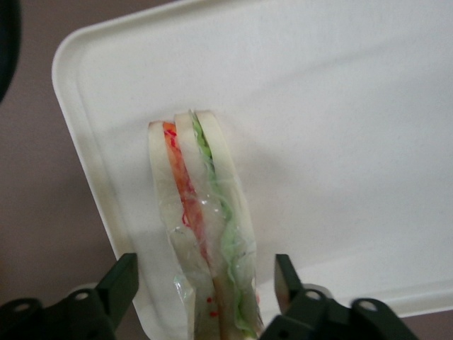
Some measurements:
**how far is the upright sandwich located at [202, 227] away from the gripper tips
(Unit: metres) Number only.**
0.028

